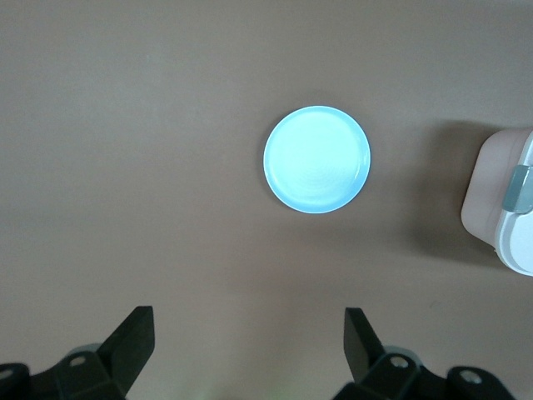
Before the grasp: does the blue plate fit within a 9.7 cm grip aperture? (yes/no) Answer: no
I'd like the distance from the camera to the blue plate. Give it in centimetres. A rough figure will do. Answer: approx. 57 cm
